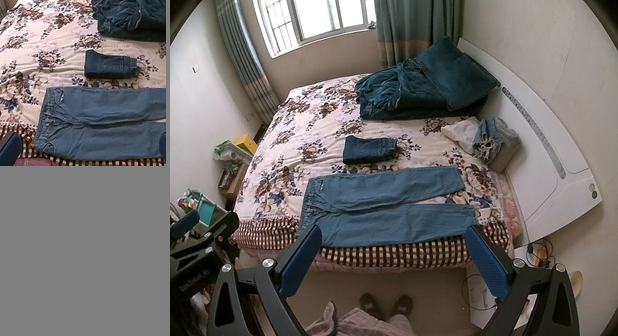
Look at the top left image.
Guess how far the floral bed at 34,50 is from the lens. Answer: 113.5 cm
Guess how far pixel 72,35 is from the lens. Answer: 120.2 cm
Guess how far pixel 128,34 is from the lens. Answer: 111.6 cm
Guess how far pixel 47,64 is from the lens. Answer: 104.7 cm
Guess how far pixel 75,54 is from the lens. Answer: 108.1 cm
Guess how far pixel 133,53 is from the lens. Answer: 106.2 cm
